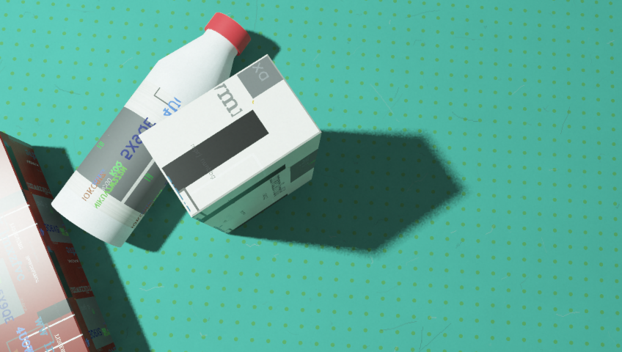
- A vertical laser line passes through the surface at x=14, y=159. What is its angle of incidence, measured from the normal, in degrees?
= 89
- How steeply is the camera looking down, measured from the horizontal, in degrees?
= 81
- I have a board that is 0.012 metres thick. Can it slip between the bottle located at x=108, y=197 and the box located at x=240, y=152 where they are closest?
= nope
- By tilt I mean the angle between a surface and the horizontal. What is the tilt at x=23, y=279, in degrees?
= 0
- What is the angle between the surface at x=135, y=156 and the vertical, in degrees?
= 74
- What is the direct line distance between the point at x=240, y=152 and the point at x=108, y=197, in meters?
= 0.133
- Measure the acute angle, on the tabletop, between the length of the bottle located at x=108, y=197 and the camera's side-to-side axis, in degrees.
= 56
